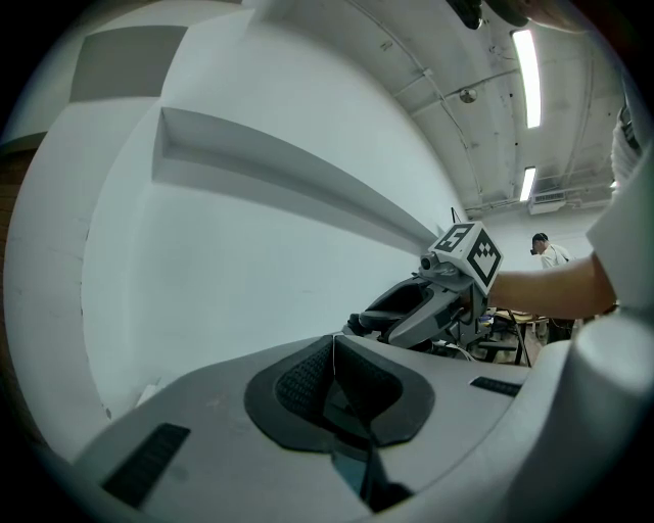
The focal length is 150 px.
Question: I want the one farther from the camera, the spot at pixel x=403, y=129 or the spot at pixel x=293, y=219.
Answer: The spot at pixel x=403, y=129.

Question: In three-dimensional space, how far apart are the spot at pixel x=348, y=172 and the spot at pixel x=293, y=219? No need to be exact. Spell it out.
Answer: Twenty-seven centimetres.

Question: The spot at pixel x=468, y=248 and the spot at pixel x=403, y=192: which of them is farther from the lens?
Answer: The spot at pixel x=403, y=192.

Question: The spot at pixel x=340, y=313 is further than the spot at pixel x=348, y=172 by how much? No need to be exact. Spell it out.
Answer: Twelve centimetres.

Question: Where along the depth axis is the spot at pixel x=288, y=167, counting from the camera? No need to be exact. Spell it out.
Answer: Forty-nine centimetres.

